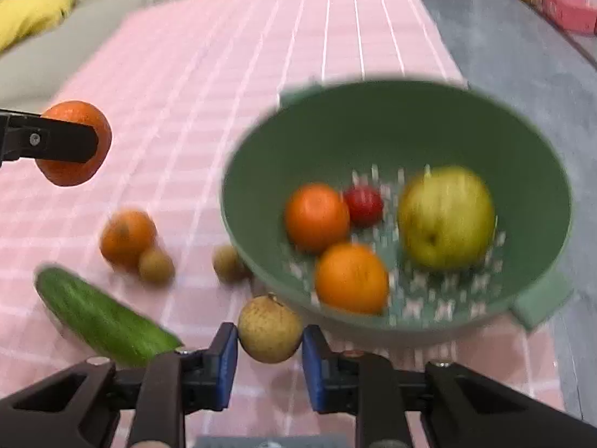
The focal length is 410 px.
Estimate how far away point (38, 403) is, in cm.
7.0
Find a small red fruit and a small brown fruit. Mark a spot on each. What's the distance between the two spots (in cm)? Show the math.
Small red fruit: at (362, 205), depth ≈ 27.7 cm
Small brown fruit: at (270, 329), depth ≈ 13.8 cm
Gap in the image plane ≈ 8.3 cm
Depth gap = 27.7 - 13.8 = 13.9 cm
Distance = sqrt(gap in the image plane^2 + depth gap^2) = sqrt(8.3^2 + 13.9^2) = 16.2 cm
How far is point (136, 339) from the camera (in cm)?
22.6
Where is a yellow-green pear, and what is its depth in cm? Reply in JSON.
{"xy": [446, 218], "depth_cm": 21.2}
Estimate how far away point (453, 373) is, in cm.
8.6
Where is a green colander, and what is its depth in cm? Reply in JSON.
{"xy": [397, 122], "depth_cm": 28.6}
